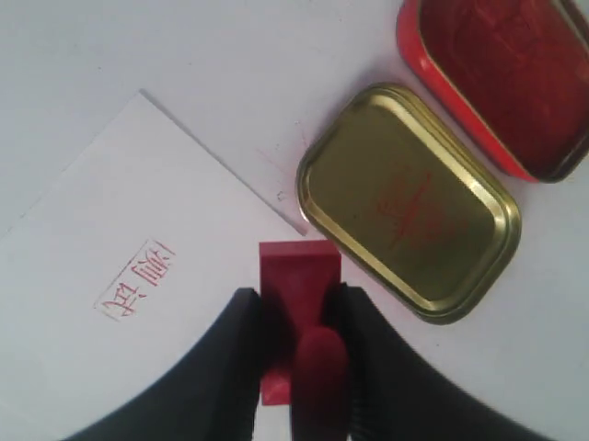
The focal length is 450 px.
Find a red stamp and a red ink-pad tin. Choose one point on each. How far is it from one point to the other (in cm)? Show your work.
Red stamp: pixel (140, 277), depth ≈ 21.9 cm
Red ink-pad tin: pixel (503, 62), depth ≈ 24.9 cm
Offset across the image ≈ 21.9 cm
Depth offset = 24.9 - 21.9 = 3.0 cm
Straight-line distance = √(offset across the image² + depth offset²) = √(21.9² + 3.0²) = 22.1 cm
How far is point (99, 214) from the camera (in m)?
0.211
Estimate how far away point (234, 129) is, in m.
0.223
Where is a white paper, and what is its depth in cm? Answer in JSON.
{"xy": [144, 192], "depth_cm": 21.5}
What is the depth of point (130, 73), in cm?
20.8
